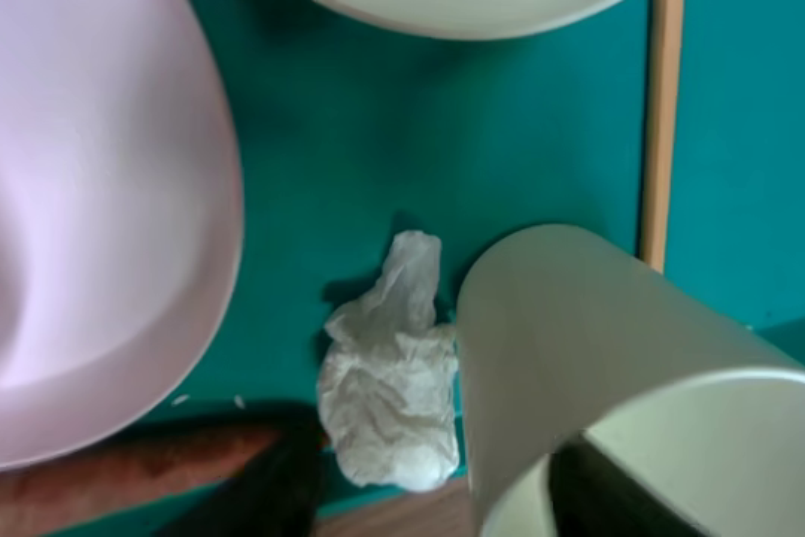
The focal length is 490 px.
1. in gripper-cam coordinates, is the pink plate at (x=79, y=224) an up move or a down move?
up
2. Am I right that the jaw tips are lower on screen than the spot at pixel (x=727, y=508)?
no
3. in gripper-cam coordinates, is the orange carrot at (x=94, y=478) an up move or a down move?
down
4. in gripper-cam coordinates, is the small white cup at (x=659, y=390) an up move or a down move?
up
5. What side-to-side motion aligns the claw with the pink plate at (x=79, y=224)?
left: 9.6 cm
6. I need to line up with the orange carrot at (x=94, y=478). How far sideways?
left: 10.8 cm
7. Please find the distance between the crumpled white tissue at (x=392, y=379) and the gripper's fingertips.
5.6 cm
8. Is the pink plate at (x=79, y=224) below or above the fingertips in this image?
above
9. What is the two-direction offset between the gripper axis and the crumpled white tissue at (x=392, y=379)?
left: 1.3 cm and down: 2.4 cm
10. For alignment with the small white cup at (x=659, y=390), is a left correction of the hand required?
no
